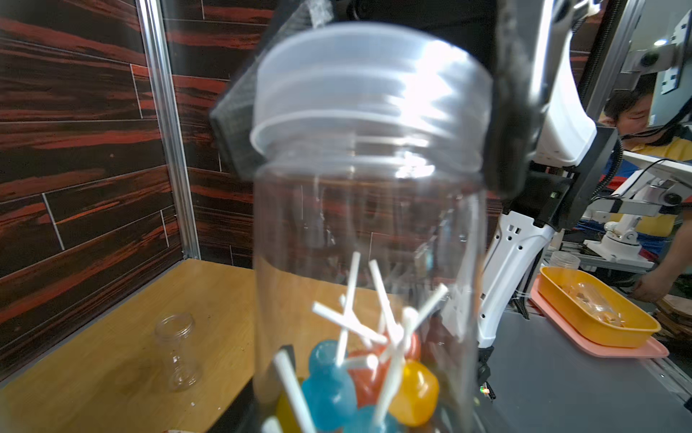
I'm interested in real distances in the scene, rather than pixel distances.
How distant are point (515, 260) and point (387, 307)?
34.4 centimetres

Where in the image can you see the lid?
(371, 93)

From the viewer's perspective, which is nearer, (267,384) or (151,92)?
(267,384)

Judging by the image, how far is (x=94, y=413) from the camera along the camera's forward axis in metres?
0.372

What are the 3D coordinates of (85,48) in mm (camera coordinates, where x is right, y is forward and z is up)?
(-532, 479, 316)

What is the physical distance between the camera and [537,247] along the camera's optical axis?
1.057ft

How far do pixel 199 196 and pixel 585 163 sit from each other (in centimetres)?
87.0

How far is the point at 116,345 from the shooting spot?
18.60 inches

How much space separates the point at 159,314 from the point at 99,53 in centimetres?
53.1

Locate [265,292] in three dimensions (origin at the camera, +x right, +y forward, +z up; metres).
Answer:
(-0.025, 0.067, -0.019)

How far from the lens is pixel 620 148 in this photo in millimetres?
307

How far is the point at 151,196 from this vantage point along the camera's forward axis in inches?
25.25

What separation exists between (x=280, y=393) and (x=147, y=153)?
785mm

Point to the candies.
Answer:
(347, 383)

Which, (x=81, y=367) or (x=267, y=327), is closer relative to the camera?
(x=267, y=327)

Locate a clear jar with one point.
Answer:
(367,233)

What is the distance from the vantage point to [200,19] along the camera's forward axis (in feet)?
1.899

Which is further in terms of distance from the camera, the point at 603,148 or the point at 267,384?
the point at 603,148

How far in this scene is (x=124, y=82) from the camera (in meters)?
0.550

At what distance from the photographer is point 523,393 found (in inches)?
18.07
